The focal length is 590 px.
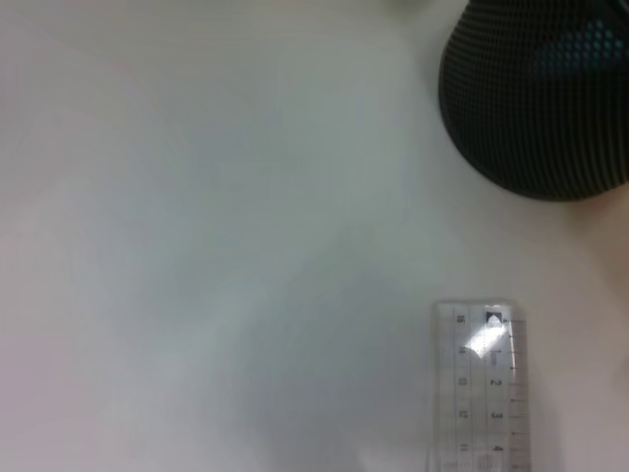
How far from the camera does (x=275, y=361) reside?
0.20 metres

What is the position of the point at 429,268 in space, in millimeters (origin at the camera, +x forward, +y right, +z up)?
(200, 37, -11)

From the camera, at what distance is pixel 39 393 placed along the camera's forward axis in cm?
19.3

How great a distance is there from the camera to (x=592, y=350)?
0.650ft

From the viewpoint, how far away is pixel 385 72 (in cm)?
20.8

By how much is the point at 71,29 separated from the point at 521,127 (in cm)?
15.4

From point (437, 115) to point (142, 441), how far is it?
14.6 centimetres

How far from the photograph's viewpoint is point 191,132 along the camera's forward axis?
8.05 inches

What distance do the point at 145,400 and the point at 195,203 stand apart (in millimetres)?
66

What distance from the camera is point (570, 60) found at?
0.13 metres

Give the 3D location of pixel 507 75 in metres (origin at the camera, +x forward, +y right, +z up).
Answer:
(0.153, 0.048, 0.041)

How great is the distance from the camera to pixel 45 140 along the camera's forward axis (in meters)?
0.20

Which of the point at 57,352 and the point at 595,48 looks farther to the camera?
the point at 57,352

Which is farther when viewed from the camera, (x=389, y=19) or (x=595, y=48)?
(x=389, y=19)

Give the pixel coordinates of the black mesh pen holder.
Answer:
[542, 97]

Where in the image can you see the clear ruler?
[482,384]

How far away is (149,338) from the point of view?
19.6 cm

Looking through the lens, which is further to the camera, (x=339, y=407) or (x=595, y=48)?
(x=339, y=407)

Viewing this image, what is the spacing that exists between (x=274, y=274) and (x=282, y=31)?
0.279 ft
